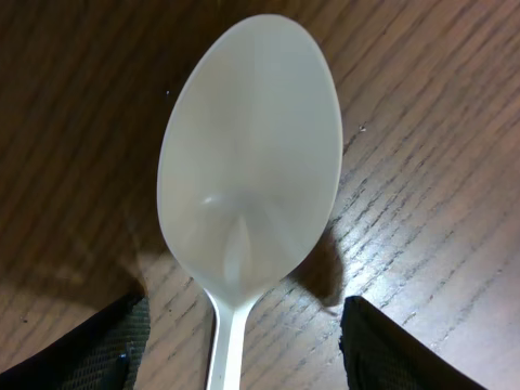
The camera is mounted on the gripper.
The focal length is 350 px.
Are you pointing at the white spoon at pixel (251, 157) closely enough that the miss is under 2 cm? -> No.
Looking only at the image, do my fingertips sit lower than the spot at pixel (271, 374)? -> No.
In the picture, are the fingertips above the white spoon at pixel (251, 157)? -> No.
